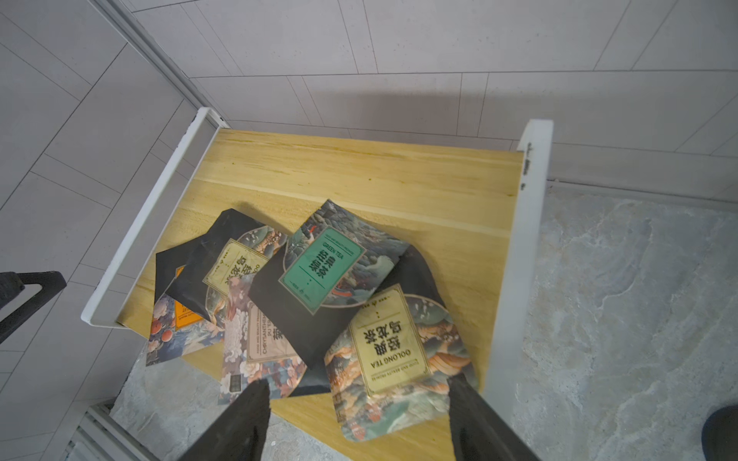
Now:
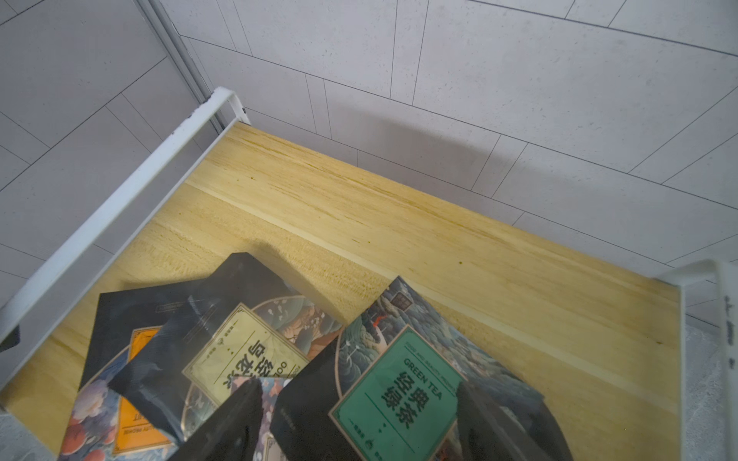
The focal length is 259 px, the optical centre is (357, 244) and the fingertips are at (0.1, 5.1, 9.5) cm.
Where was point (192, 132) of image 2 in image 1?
[188, 143]
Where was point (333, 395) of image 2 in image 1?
[281, 271]
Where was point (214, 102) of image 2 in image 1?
[198, 118]
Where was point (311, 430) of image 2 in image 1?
[270, 291]
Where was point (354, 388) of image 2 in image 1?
[292, 265]
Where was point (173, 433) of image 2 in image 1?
[203, 313]
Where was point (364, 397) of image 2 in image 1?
[299, 268]
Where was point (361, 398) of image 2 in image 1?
[297, 269]
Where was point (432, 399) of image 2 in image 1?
[337, 260]
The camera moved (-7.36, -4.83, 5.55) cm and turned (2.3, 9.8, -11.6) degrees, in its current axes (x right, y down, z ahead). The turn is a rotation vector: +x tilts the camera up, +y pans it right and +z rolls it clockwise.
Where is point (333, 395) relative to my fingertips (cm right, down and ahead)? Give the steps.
Match in image 1: (281, 271)
Lens distortion: small
Without the rotation = (281, 271) rotated by (-2.3, -9.8, 11.6) degrees = (224, 262)
Shift in y = 262 - 395 = -133 px
Pixels from centre = 262 - 244 = 18 px
Depth = (focal length * move down - pixels from centre * move ahead) / shift = (259 * (-4.83) - 18 * 5.55) / (-133) = (-1250.97 - 99.9) / (-133) = -1350.87 / (-133) = 10.2 cm
Right of the camera ~ -0.9 cm
Down from the camera ~ 5.6 cm
Offset = (right, down, depth) - fingertips = (-0.9, 5.6, 10.2) - (0.1, 5.1, 9.5) = (-1.0, 0.5, 0.7) cm
Is that point where the fingertips would close? yes
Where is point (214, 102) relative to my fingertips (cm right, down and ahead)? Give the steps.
Match in image 1: (198, 118)
Lens distortion: small, but non-square pixels can throw off triangulation
Depth ~ 16.8 cm
Right of the camera ~ -9.3 cm
Down from the camera ~ -8.6 cm
Offset = (right, down, depth) - fingertips = (-9.3, -8.6, 16.8) - (0.1, 5.1, 9.5) = (-9.4, -13.7, 7.3) cm
Is that point where the fingertips would close? no
